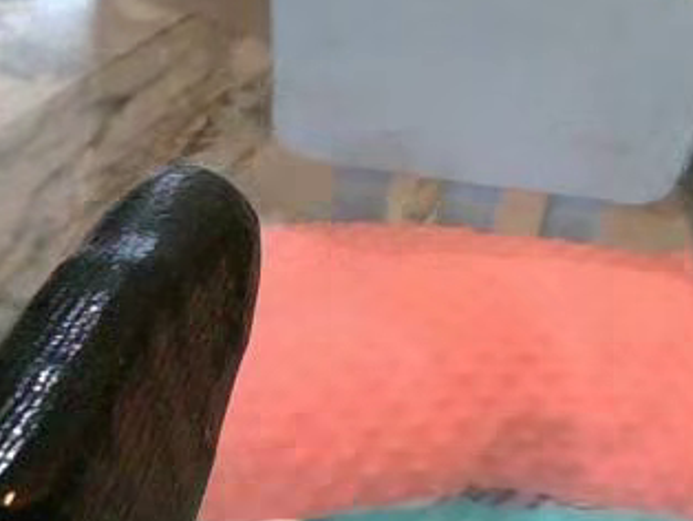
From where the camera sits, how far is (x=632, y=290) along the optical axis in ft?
2.141

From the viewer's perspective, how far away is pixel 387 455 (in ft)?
1.824

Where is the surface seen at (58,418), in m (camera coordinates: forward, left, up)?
(0.067, 0.020, -0.011)

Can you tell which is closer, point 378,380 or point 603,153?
point 378,380

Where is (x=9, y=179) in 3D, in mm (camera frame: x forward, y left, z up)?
(1337, 465, 117)

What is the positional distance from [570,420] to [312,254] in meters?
0.217

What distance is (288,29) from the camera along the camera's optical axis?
66.1 cm

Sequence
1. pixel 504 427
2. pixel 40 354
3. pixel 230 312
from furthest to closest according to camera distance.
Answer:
pixel 504 427, pixel 230 312, pixel 40 354

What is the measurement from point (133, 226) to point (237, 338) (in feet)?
0.064

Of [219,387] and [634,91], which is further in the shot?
[634,91]

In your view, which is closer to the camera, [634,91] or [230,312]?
[230,312]

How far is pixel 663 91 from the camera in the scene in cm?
69.4

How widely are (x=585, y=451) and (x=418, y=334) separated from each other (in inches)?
5.18

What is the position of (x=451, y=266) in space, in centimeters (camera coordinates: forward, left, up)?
(64.6, -7.7, -0.4)

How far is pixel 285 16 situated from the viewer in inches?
25.82

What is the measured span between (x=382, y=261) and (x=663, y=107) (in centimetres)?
26.9

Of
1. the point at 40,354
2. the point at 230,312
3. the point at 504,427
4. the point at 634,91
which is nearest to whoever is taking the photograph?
the point at 40,354

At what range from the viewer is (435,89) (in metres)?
0.690

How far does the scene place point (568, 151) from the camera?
0.721m

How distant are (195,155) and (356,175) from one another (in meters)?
0.745

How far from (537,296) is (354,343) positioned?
13.7cm

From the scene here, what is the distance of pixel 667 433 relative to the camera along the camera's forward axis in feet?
1.917

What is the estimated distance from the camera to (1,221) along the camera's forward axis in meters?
1.274
